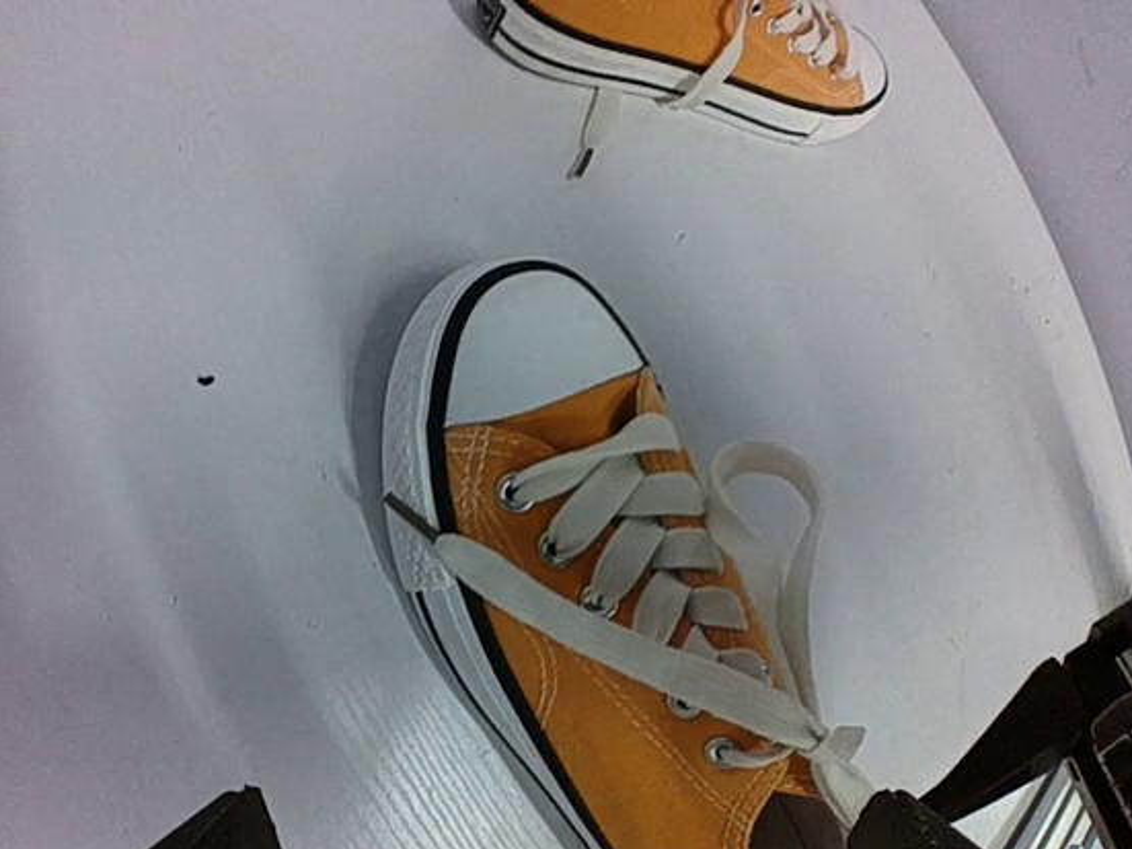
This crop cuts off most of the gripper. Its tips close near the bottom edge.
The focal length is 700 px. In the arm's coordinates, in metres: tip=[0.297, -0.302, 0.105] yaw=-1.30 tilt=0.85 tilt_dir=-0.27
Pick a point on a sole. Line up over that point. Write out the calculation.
Sole: pixel (529, 40)
Going straight down, the gripper lands at: (385, 748)
Offset right in the picture ≈ 0.024 m
Offset up in the picture ≈ 0.249 m
Picture right, in the arm's axes = (cos(yaw), sin(yaw)) = (cos(-1.30), sin(-1.30)) = (0.267, -0.964)
Picture up, in the arm's axes = (-sin(yaw), cos(yaw)) = (0.964, 0.267)
Move = offset right * picture right + offset up * picture up = 0.024 * (0.267, -0.964) + 0.249 * (0.964, 0.267) = (0.246, 0.043) m
Goal = tip + move = (0.297, -0.302) + (0.246, 0.043) = (0.543, -0.259) m
Length of the move = sqrt(0.246^2 + 0.043^2) = 0.250 m
Lined up to begin with (within 0.02 m)? 0.250 >= 0.02, so no
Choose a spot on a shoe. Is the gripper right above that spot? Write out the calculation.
Shoe: pixel (779, 70)
Going straight down, the gripper lands at: (385, 748)
Offset right in the picture ≈ 0.142 m
Offset up in the picture ≈ 0.281 m
Picture right, in the arm's axes = (cos(yaw), sin(yaw)) = (cos(-1.30), sin(-1.30)) = (0.267, -0.964)
Picture up, in the arm's axes = (-sin(yaw), cos(yaw)) = (0.964, 0.267)
Move = offset right * picture right + offset up * picture up = 0.142 * (0.267, -0.964) + 0.281 * (0.964, 0.267) = (0.309, -0.062) m
Goal = tip + move = (0.297, -0.302) + (0.309, -0.062) = (0.606, -0.364) m
Length of the move = sqrt(0.309^2 + (-0.062)^2) = 0.315 m
Lined up (within 0.02 m)? 0.315 >= 0.02, so no
